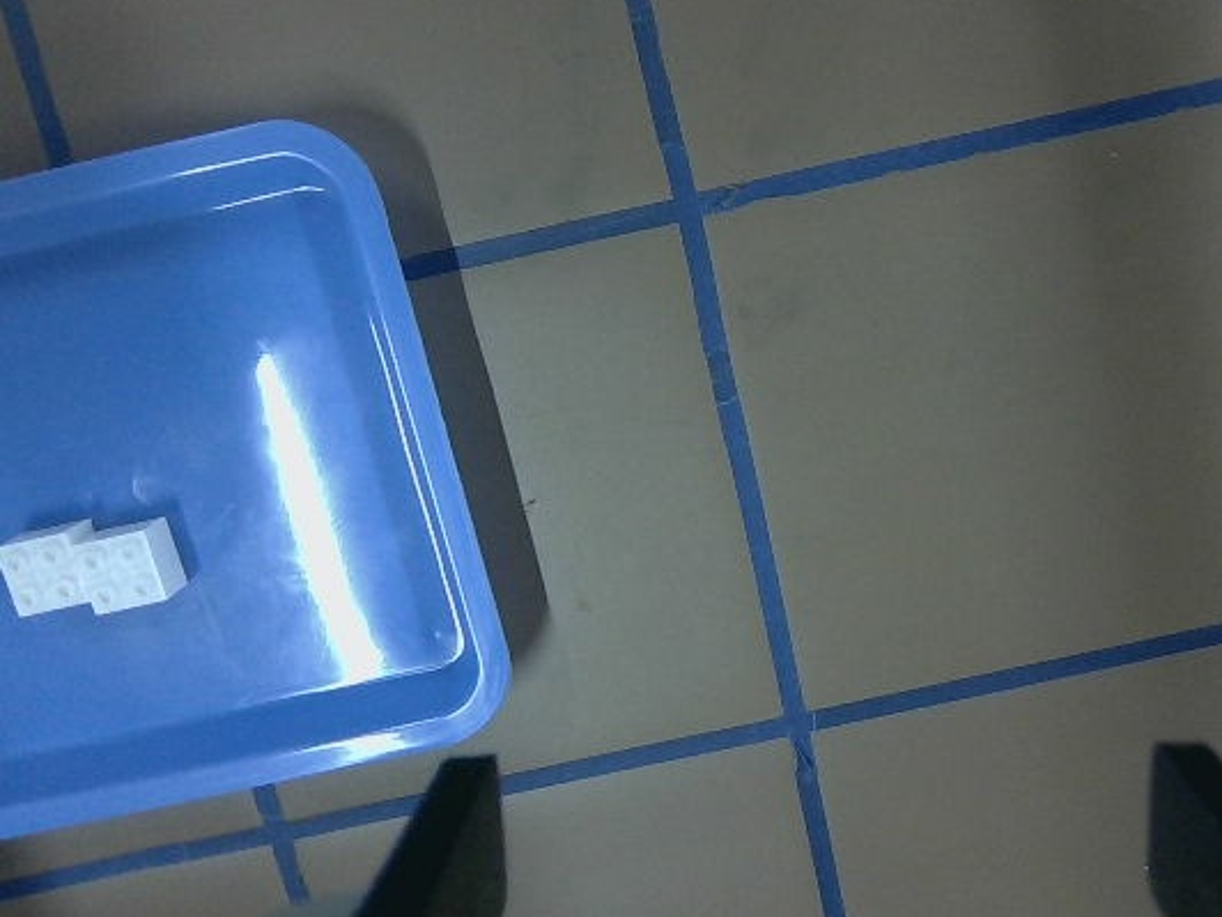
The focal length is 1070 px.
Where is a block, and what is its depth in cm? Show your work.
Pixel: (37, 561)
Edge pixels: (41, 529), (59, 608)
Span in the image = √((59 − 41)² + (608 − 529)²) = 81 px
Physical span ≈ 3.4 cm
Depth = focal length × physical span ÷ span in the image = 1070 × 3.4 ÷ 81 = 44.9 cm
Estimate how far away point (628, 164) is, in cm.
44.3
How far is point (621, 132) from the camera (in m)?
0.440
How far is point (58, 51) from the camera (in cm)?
42.7
